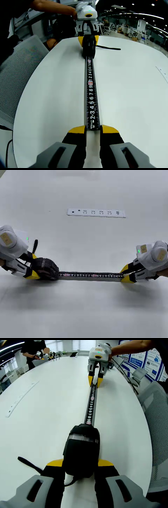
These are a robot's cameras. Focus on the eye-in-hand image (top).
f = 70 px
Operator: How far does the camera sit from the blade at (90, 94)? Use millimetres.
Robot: 150
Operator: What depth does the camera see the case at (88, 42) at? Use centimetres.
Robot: 22.4
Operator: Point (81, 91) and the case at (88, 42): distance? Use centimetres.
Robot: 16.6
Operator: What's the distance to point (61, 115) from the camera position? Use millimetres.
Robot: 138
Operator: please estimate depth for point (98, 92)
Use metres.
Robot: 0.168
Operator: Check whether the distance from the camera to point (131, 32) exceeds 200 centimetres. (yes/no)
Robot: yes
